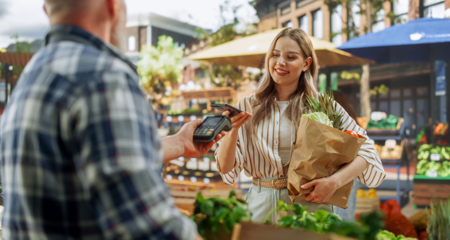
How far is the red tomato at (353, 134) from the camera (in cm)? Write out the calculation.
Opposite edges: (345, 130), (360, 137)
Actual size ≈ 7.7 cm
Apparent size = √((360 - 345)² + (137 - 130)²) = 17 px
Focal length ≈ 370 px
Distance from the camera = focal length × actual size / apparent size = 370 × 7.7 / 17 = 167.6 cm
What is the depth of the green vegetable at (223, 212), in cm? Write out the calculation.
Opposite edges: (190, 216), (250, 216)
Actual size ≈ 17.8 cm
Apparent size = 250 - 190 = 60 px
Distance from the camera = focal length × actual size / apparent size = 370 × 17.8 / 60 = 109.8 cm
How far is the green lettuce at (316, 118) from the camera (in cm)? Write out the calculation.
Opposite edges: (301, 115), (333, 126)
Actual size ≈ 15.6 cm
Apparent size = √((333 - 301)² + (126 - 115)²) = 34 px
Distance from the camera = focal length × actual size / apparent size = 370 × 15.6 / 34 = 169.8 cm
